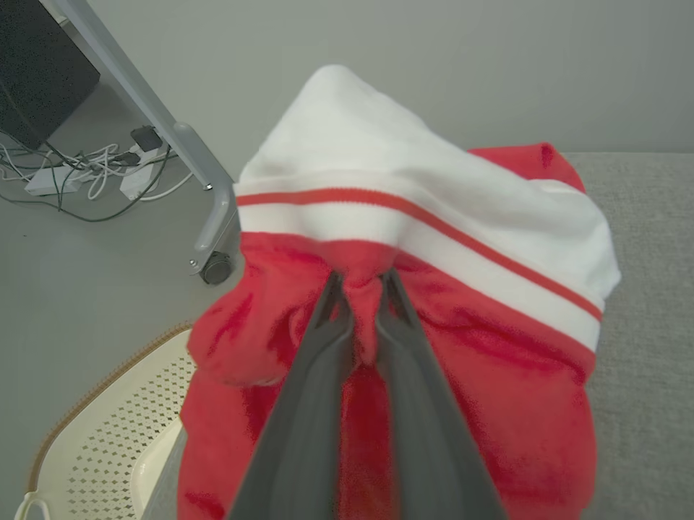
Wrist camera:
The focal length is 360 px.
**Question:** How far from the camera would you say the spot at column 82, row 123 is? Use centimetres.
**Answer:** 140.2

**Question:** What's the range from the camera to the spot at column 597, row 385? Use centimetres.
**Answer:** 13.6

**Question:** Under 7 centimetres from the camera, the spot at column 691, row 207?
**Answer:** no

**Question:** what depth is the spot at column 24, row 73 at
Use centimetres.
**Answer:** 122.3

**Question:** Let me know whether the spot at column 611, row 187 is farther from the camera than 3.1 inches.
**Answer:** yes

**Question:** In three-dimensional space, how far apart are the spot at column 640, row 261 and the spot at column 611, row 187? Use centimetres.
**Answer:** 5.5

